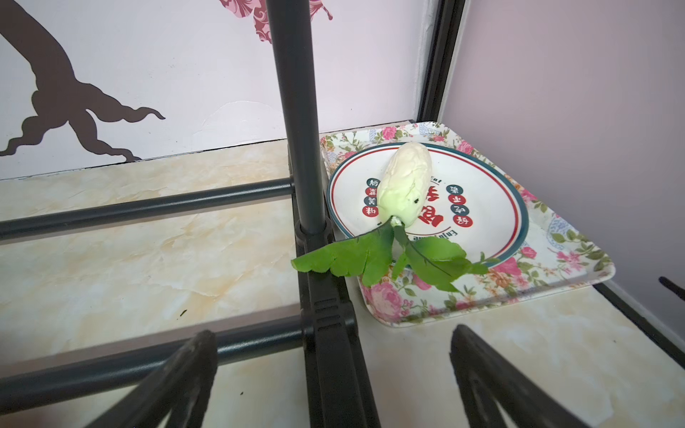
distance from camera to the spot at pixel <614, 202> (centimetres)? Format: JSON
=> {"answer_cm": 24.8}
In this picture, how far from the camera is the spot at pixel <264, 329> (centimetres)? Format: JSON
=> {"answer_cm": 16.2}
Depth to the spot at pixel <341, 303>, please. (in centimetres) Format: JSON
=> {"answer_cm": 16.9}
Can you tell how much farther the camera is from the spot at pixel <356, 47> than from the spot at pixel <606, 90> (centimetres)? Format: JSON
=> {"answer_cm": 18.4}
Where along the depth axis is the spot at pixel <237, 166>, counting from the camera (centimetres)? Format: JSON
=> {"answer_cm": 37.8}
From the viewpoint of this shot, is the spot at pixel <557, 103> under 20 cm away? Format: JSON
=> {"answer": false}
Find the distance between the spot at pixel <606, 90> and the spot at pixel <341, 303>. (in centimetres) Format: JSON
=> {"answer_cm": 32.3}
